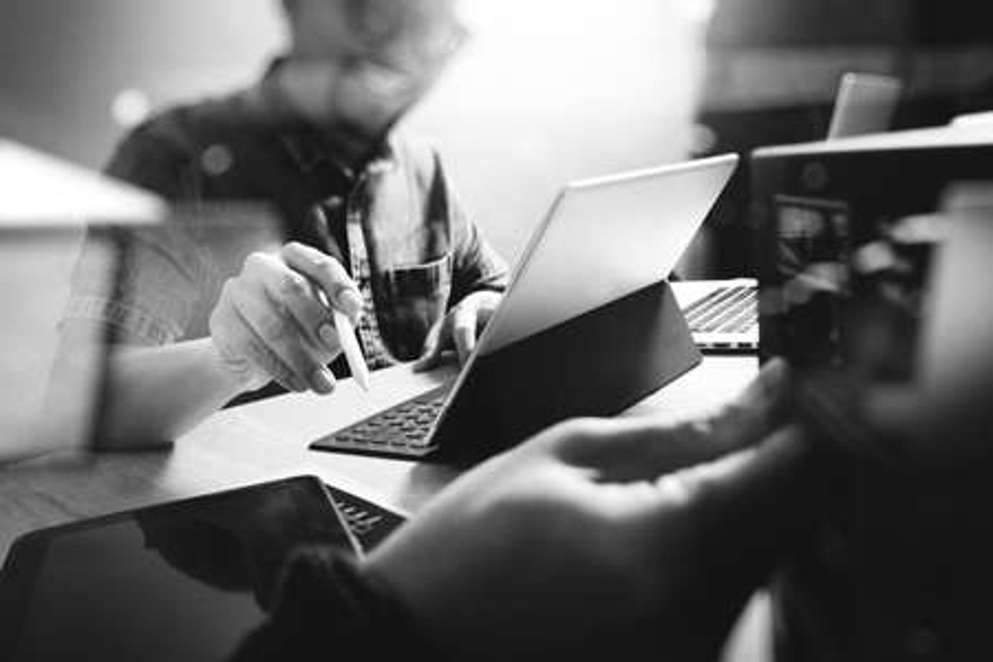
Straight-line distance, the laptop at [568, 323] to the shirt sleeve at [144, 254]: fifty-seven centimetres.
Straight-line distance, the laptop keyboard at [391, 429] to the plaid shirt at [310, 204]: fifty-six centimetres.
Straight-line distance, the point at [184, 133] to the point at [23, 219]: eighty-five centimetres.
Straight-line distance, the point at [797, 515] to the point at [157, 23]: one hundred sixty-one centimetres.
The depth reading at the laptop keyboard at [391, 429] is one hundred eight centimetres.
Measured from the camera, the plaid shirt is one hundred fifty-seven centimetres away.
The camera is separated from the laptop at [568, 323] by one hundred two centimetres.
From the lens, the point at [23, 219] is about two hundred twenty-eight centimetres away.
